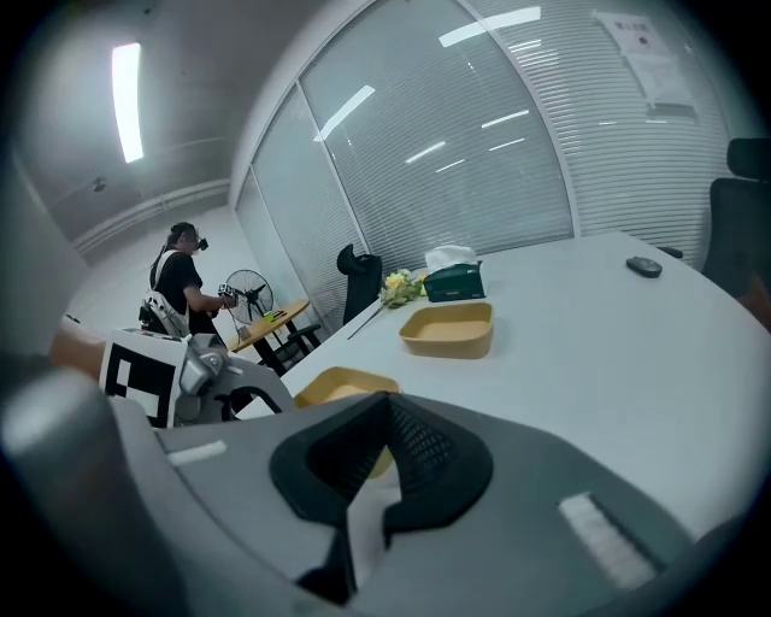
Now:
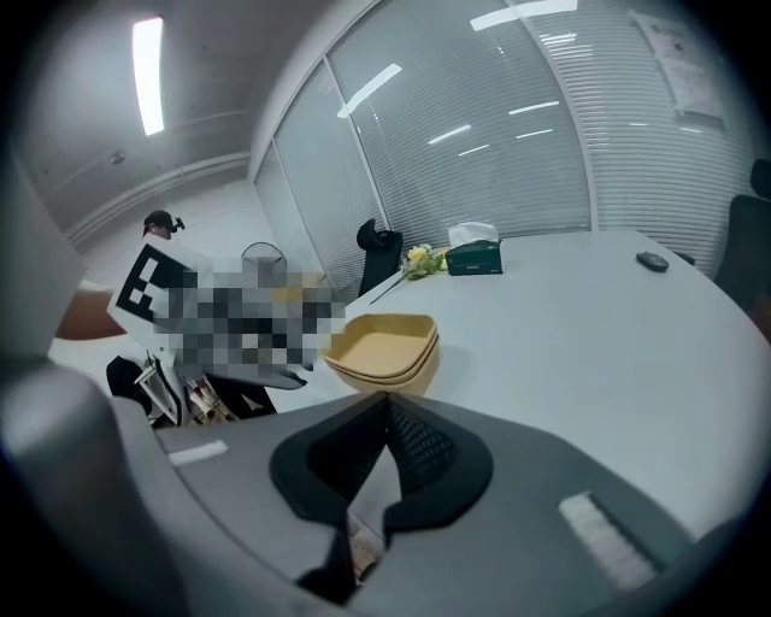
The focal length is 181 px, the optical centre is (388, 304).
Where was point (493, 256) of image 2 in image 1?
[473, 280]
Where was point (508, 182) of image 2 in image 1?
[486, 196]
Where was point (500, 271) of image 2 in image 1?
[482, 295]
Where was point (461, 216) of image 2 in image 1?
[441, 234]
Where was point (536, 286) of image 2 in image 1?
[523, 311]
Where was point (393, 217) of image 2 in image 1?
[372, 240]
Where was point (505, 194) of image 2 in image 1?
[483, 209]
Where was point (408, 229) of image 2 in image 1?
[388, 251]
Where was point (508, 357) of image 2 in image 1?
[494, 409]
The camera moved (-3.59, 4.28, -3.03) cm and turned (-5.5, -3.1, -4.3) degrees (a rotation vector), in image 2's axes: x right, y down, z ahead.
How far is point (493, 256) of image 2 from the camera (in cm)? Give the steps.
Match in image 1: (473, 280)
Lens distortion: too large to triangulate
Depth: about 41.4 cm
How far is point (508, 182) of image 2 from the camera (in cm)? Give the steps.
Match in image 1: (486, 196)
Lens distortion: too large to triangulate
Depth: about 60.7 cm
